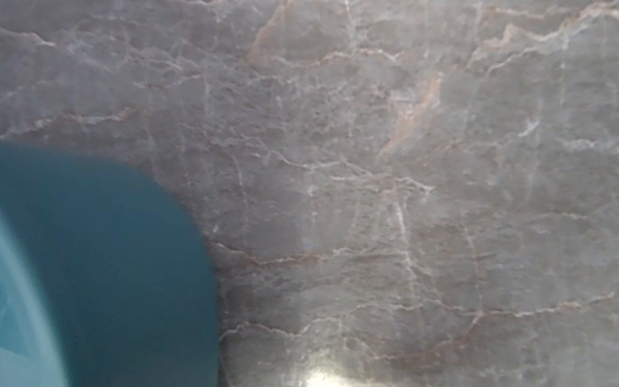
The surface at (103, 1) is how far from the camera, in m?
Around 0.134 m.
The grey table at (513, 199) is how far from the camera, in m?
Around 0.100 m.
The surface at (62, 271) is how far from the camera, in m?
Around 0.068 m.
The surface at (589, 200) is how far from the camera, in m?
Around 0.094 m.
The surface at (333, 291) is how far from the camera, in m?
Around 0.114 m.
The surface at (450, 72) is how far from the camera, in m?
Around 0.104 m.
